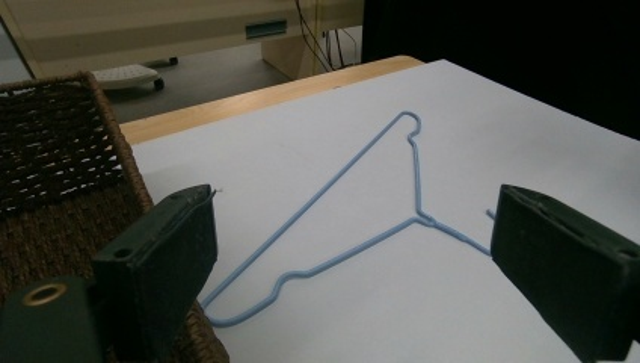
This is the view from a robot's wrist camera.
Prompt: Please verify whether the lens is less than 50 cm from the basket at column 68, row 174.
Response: yes

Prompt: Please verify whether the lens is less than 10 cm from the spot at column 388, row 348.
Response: no

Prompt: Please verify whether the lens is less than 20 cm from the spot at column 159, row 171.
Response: no

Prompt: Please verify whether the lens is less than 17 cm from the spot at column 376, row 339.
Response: no

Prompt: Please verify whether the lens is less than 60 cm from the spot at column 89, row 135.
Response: yes

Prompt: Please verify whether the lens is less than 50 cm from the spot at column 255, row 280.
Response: yes

